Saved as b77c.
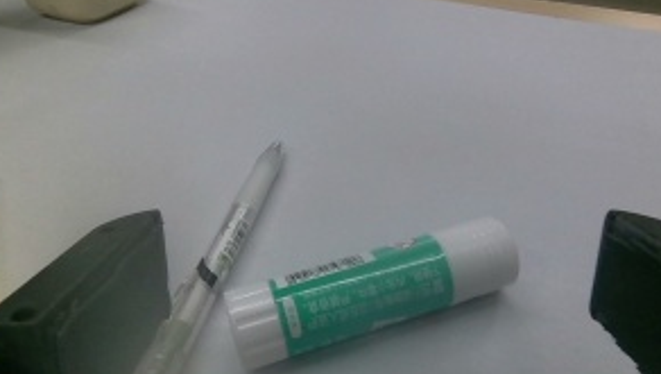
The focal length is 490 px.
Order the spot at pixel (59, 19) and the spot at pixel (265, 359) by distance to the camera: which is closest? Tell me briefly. The spot at pixel (265, 359), it seems.
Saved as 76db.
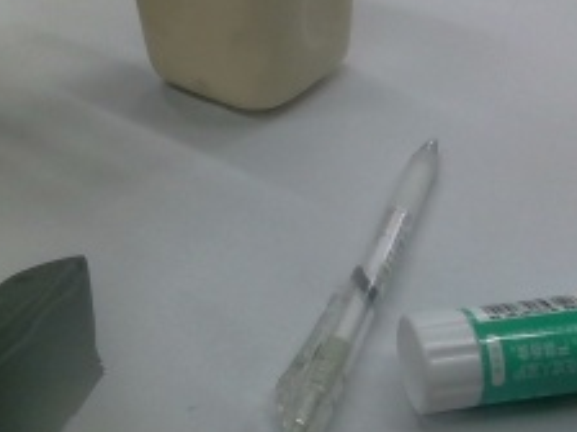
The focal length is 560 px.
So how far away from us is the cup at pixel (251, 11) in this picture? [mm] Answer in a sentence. I'd say 219 mm.
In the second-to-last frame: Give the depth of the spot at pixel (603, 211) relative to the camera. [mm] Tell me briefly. Depth: 205 mm.
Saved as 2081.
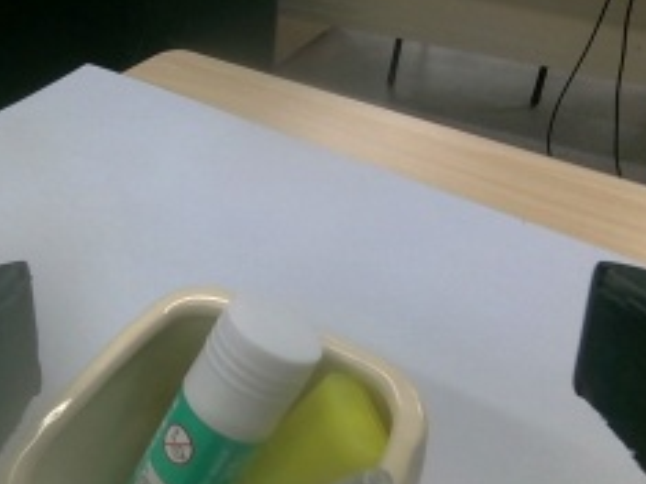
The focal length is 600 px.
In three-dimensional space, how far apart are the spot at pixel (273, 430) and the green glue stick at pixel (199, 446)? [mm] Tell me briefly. About 19 mm.
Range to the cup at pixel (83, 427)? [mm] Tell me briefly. Looks like 144 mm.
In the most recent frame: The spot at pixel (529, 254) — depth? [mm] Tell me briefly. About 334 mm from the camera.
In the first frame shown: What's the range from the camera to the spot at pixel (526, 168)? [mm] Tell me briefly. About 230 mm from the camera.
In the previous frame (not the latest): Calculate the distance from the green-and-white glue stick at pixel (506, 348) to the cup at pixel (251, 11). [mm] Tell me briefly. Looks like 156 mm.
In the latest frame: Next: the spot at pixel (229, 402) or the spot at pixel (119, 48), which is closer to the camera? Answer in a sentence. The spot at pixel (229, 402) is closer.
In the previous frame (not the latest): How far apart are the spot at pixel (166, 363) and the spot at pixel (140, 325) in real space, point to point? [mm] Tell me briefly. Roughly 17 mm.
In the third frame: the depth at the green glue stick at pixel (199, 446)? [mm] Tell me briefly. Roughly 140 mm.
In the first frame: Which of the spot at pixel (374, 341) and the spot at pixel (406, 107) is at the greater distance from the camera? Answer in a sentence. It would be the spot at pixel (406, 107).
